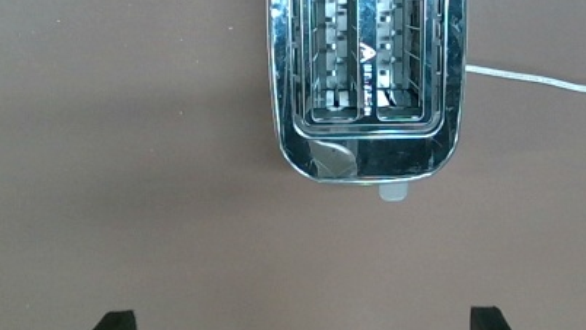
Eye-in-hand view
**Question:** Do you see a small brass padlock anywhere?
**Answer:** No.

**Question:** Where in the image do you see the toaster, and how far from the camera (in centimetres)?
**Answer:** (366, 83), 45 cm

